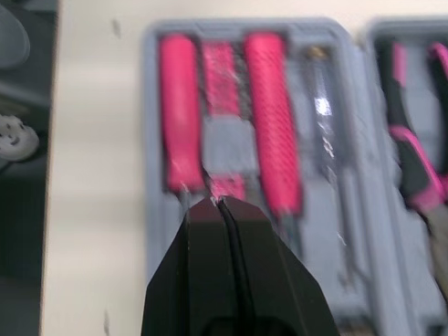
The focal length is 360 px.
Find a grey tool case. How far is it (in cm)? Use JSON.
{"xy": [378, 284], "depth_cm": 17.8}
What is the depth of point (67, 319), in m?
0.188
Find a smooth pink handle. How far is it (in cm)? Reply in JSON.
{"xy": [179, 78], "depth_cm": 19.3}
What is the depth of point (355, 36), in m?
0.211
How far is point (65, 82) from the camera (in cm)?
21.5
